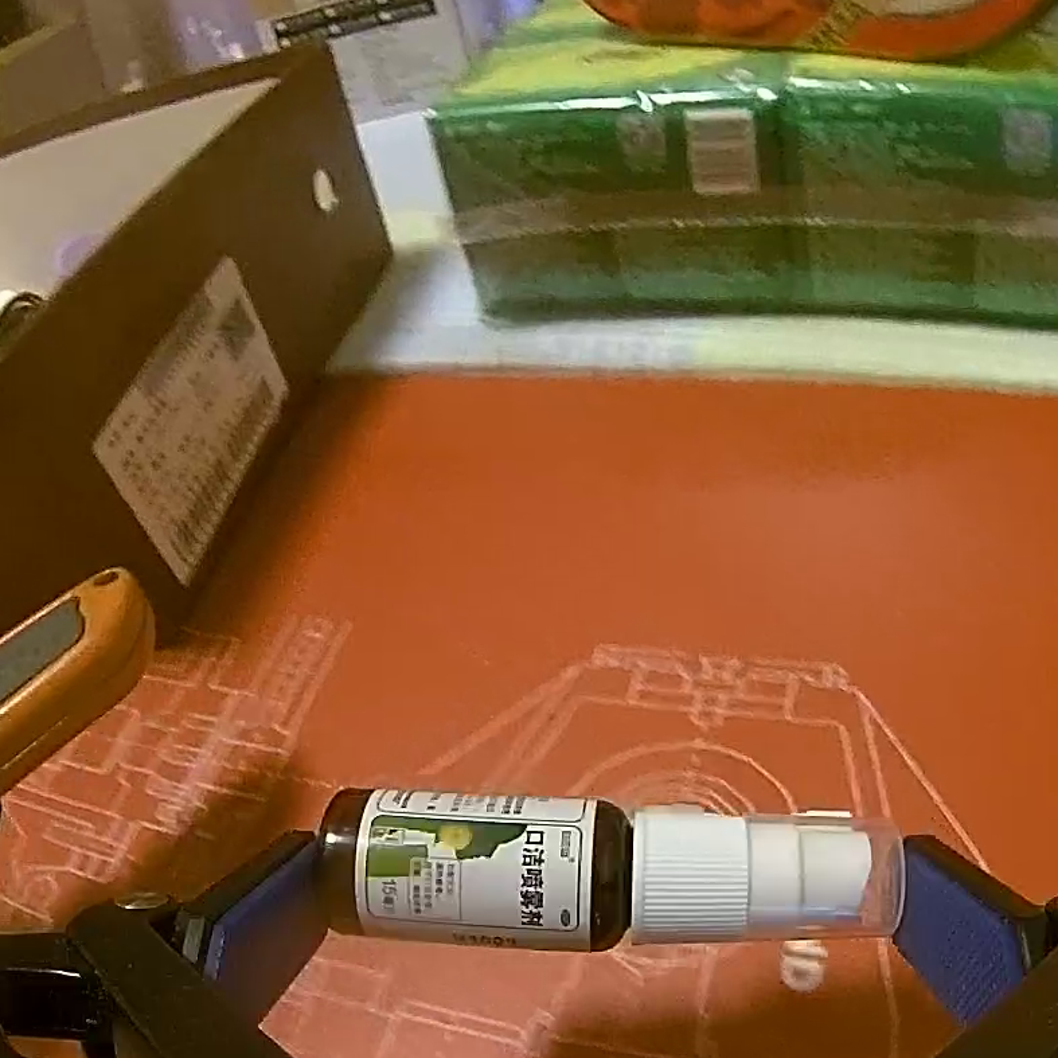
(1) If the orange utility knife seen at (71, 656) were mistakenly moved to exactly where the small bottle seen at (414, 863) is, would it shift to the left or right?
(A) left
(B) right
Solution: (B)
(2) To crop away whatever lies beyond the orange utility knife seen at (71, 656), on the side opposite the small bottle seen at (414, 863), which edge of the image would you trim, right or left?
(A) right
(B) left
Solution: (B)
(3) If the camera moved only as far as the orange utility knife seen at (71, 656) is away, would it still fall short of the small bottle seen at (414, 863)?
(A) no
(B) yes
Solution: (A)
